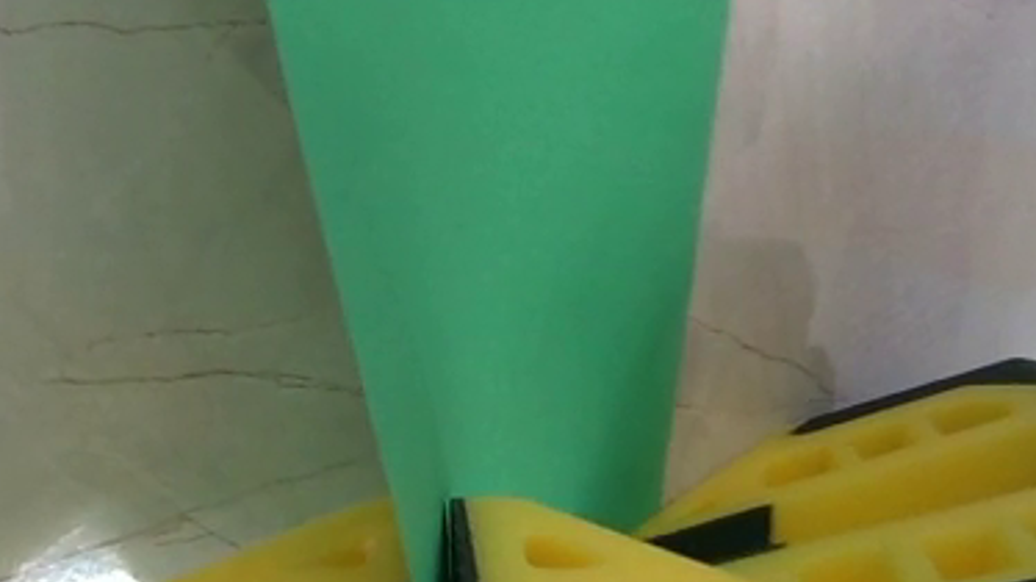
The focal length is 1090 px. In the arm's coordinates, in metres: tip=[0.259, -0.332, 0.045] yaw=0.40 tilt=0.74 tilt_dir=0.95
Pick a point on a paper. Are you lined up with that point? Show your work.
Paper: at (494, 81)
Where the gripper would land if lowered straight down: (291, 458)
Offset right in the image ≈ 0.023 m
Offset up in the image ≈ 0.038 m
Image right, in the arm's axes = (cos(yaw), sin(yaw)) = (cos(0.40), sin(0.40)) = (0.921, 0.389)
Image up, in the arm's axes = (-sin(yaw), cos(yaw)) = (-0.389, 0.921)
Move = offset right × image right + offset up × image up = 0.023 × (0.921, 0.389) + 0.038 × (-0.389, 0.921) = (0.006, 0.044) m
Goal = tip + move = (0.259, -0.332) + (0.006, 0.044) = (0.265, -0.288) m
Distance to move = √(0.006² + 0.044²) = 0.044 m
Lined up (within 0.02 m)? 0.044 ≥ 0.02, so no
